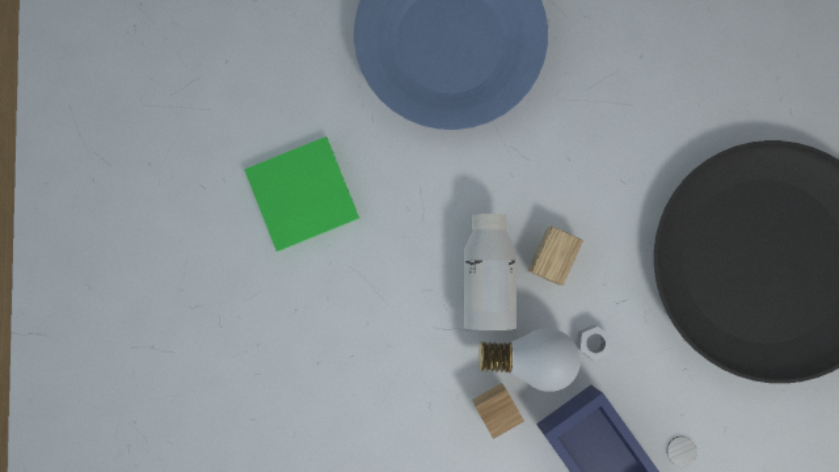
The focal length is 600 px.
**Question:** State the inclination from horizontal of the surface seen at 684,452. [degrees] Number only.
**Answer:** 0

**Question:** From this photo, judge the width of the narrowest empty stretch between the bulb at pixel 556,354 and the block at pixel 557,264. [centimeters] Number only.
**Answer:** 3.7

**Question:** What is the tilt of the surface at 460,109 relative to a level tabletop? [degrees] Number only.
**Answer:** 27

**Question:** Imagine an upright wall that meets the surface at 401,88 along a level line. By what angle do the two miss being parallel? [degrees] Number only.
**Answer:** 63

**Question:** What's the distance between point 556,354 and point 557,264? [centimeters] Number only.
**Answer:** 7.8

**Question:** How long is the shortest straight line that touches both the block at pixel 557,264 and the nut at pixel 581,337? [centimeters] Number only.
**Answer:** 4.5

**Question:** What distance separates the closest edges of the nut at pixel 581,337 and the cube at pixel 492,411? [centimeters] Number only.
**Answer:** 7.2

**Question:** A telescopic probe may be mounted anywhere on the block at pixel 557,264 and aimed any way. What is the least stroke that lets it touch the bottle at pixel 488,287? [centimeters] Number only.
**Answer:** 1.4

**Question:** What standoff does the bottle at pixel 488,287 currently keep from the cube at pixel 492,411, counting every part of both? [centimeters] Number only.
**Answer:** 5.0

